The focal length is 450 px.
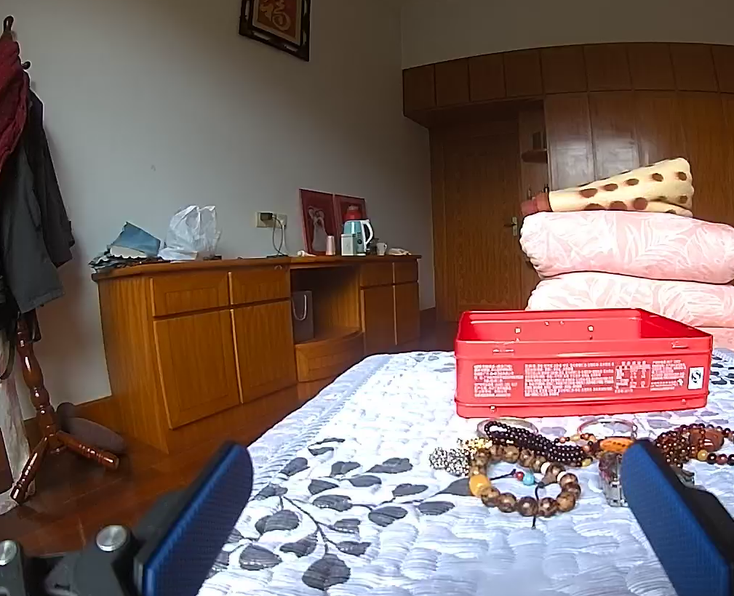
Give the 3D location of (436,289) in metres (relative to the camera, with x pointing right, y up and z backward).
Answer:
(0.720, 0.088, -4.594)

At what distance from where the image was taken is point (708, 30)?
2506 millimetres

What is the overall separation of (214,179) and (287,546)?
7.755ft

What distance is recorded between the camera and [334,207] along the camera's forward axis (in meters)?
3.222

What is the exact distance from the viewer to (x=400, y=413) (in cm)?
40.4

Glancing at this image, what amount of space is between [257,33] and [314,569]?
2977mm

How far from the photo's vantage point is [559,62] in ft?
10.801

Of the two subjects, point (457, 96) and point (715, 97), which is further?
point (457, 96)

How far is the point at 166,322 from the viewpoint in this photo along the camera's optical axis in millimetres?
1547

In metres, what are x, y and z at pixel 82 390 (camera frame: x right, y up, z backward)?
(-1.252, -0.371, -1.626)

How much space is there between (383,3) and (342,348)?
3432mm

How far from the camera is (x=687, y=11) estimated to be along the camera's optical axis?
258.4 centimetres

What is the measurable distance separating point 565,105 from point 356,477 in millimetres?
3890

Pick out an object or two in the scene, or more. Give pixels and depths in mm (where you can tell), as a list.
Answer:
- coat rack (33,377)
- wooden desk (262,331): 1965 mm
- grey leaf-patterned quilt (436,586): 161 mm
- open red tin box (580,364): 348 mm

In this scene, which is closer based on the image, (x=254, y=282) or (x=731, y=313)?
(x=731, y=313)

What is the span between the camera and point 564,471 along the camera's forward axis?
24.1 centimetres

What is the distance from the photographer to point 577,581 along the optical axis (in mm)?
147

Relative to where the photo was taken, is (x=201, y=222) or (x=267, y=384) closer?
(x=201, y=222)
